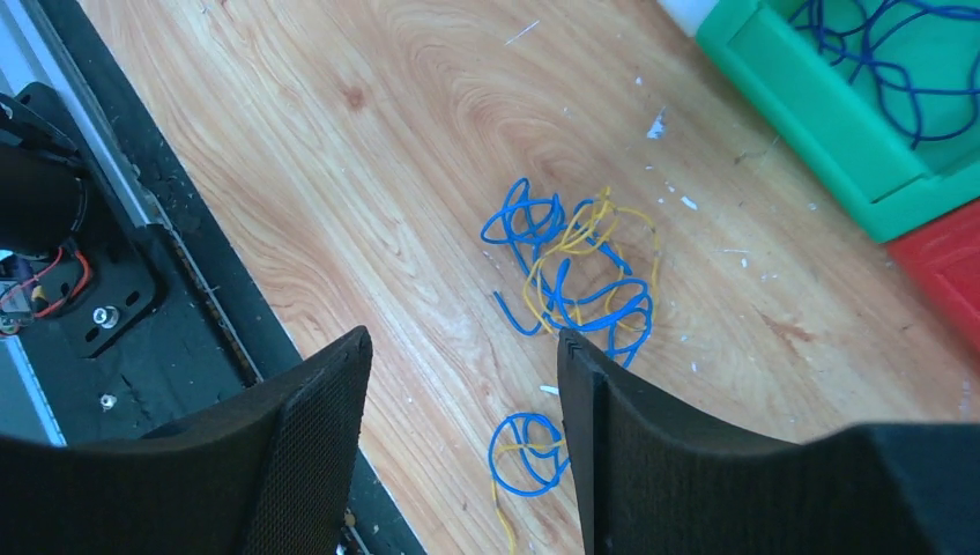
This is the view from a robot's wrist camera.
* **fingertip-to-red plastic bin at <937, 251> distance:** 179 millimeters
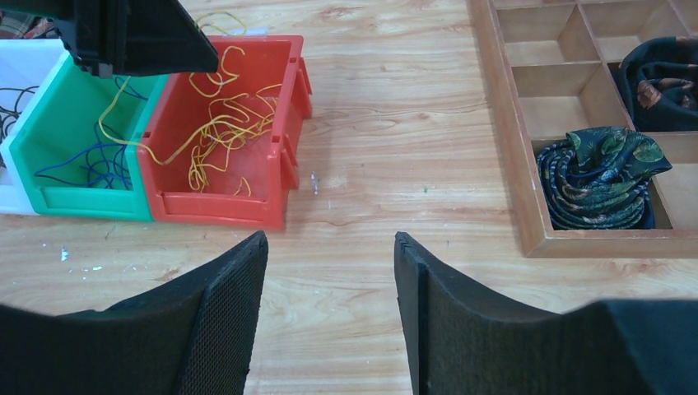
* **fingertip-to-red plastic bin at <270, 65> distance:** 272 millimeters
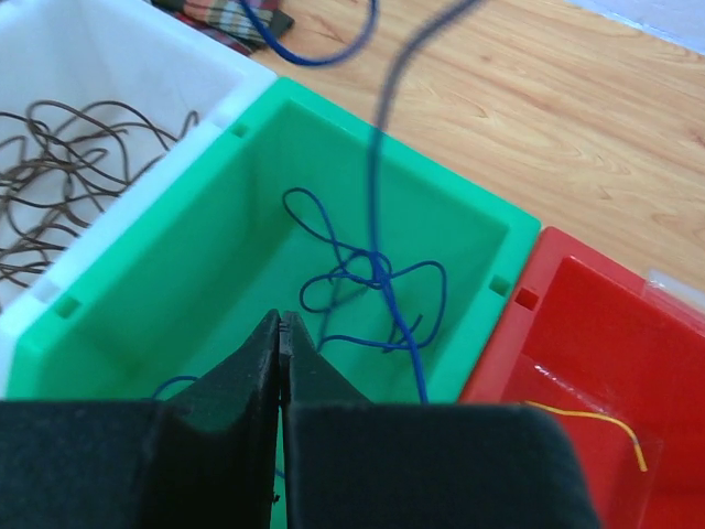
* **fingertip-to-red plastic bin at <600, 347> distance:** 137 millimeters
